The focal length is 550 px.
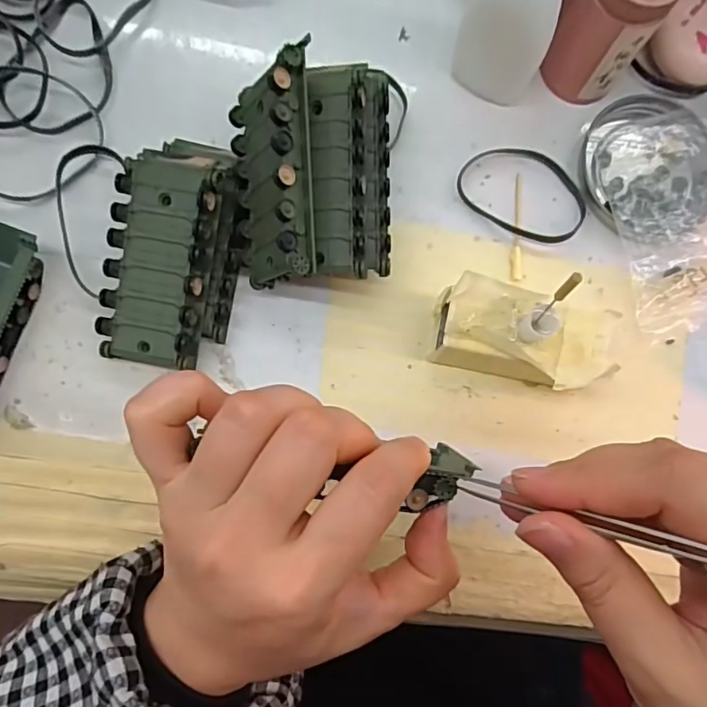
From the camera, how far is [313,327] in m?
0.283

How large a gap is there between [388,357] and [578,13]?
0.632 feet

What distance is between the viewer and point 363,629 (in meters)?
0.178

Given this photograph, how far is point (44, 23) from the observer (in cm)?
30.3

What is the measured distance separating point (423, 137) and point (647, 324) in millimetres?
156

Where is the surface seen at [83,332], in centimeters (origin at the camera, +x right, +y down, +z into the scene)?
(-12.8, -0.7, 27.4)

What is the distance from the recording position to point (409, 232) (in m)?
0.296

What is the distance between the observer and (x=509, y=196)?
0.307m

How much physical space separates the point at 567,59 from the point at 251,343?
222mm

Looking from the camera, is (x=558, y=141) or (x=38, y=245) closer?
(x=38, y=245)

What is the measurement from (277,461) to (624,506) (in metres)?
0.095

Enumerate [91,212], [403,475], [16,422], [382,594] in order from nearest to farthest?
[403,475], [382,594], [16,422], [91,212]

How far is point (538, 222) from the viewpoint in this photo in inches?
11.95

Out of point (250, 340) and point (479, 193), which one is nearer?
point (250, 340)

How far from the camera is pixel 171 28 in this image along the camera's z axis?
313mm

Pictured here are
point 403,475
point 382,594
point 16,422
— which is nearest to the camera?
point 403,475

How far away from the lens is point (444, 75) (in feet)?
1.053

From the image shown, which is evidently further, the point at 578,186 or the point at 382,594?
the point at 578,186

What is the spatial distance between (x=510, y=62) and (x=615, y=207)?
3.58 inches

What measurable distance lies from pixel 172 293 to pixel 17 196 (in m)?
0.093

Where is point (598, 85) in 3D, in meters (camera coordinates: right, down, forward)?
(0.132, -0.139, 0.310)

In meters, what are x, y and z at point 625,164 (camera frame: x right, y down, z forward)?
(0.150, -0.100, 0.311)

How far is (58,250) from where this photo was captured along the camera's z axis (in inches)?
10.65
